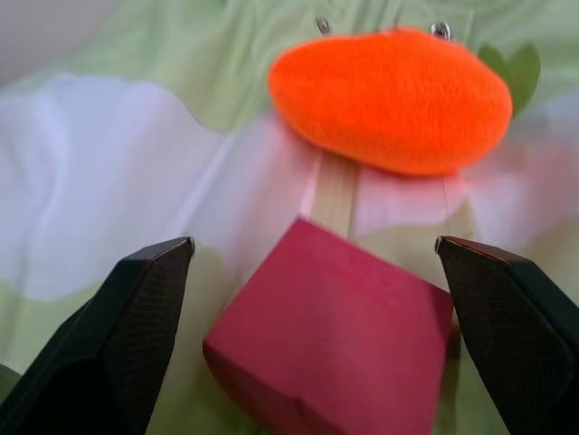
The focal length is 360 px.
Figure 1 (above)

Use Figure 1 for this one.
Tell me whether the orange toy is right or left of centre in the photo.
right

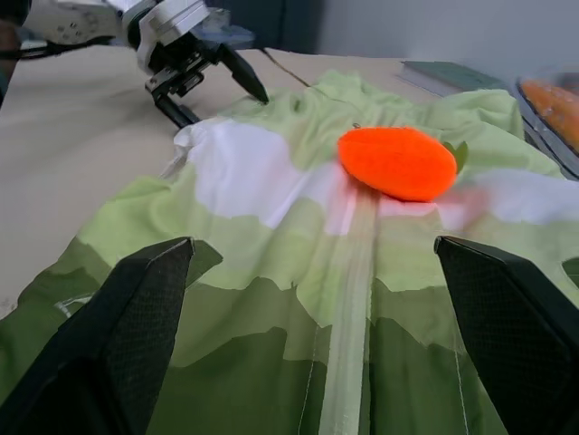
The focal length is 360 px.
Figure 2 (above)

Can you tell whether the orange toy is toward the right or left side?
right

